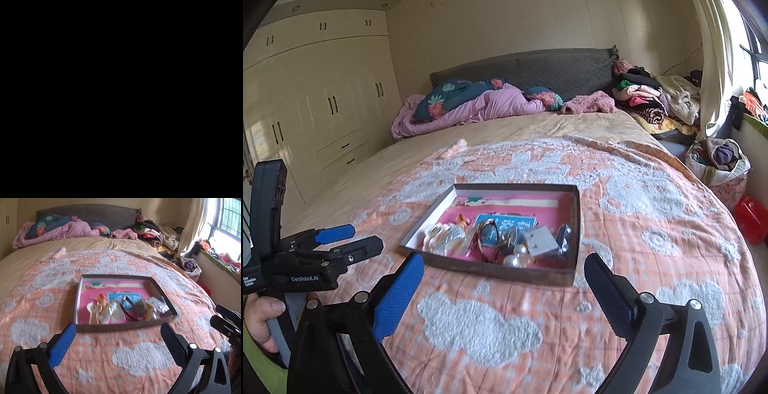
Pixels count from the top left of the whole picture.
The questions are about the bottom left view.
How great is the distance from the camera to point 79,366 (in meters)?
0.175

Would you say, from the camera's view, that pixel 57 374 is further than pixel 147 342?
No

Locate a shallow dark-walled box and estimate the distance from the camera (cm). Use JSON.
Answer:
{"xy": [114, 328], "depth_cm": 25.1}

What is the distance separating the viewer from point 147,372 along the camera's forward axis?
0.190 meters

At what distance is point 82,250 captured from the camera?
748 mm

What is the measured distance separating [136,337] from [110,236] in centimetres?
137.8

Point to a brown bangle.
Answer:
[132, 309]

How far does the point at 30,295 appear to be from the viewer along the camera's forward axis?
26.9 centimetres

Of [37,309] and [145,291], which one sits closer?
[37,309]

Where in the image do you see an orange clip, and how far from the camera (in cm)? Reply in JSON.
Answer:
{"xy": [101, 298], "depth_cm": 32.3}

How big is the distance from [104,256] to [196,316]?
0.623 metres

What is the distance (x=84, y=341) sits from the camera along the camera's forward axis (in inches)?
8.79

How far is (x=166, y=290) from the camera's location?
1.489ft

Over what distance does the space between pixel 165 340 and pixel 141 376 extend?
15.9 cm

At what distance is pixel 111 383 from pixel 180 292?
0.494 meters

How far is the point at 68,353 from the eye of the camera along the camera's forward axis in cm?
19.1

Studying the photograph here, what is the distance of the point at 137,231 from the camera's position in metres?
1.637

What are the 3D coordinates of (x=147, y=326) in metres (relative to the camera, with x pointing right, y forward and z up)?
(0.077, 0.281, -0.085)

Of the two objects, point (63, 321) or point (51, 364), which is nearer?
point (51, 364)

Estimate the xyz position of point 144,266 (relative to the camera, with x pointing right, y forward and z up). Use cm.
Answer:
(15.9, 64.8, 19.4)
